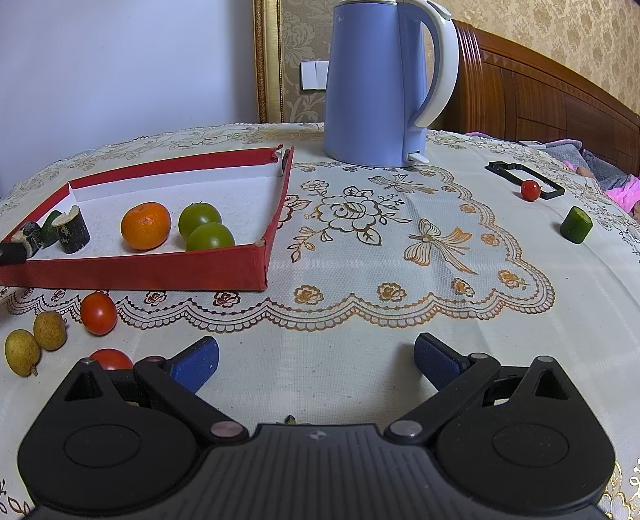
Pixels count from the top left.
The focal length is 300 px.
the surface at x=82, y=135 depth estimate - 75.9 centimeters
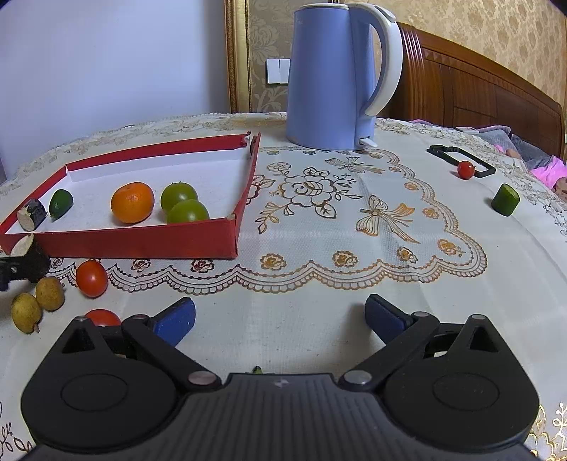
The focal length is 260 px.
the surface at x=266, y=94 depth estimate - 80.6 centimeters
